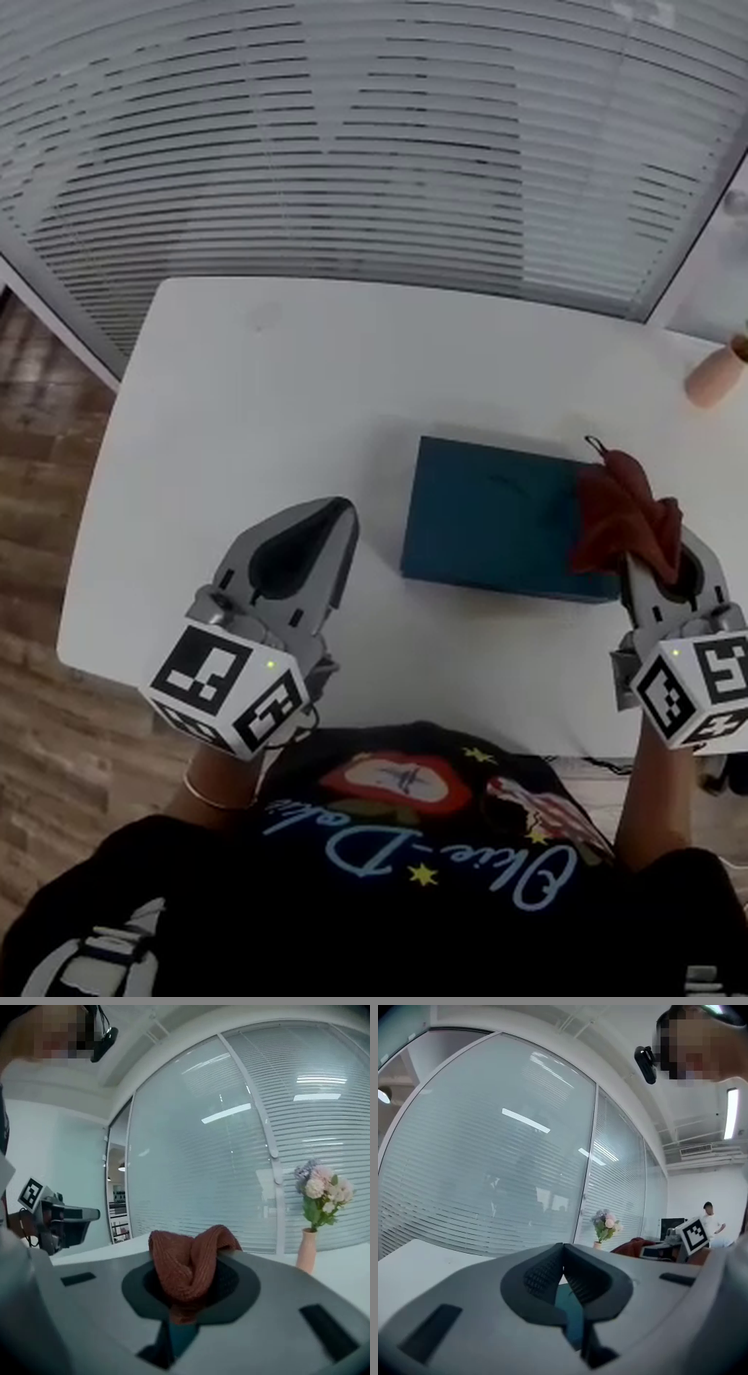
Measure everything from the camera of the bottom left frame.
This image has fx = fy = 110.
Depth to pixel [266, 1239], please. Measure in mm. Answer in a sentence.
The z-distance from the camera to pixel [266, 1239] is 348mm.
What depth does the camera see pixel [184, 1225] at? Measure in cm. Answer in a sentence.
Pixel [184, 1225] is at a depth of 59.8cm.
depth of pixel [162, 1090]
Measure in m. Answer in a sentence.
The z-distance from the camera to pixel [162, 1090] is 0.744m.
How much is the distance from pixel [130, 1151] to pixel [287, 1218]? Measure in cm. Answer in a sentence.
A straight line from pixel [130, 1151] to pixel [287, 1218] would be 125.1cm long.
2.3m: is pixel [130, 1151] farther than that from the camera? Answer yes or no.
no
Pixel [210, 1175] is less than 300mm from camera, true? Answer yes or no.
no
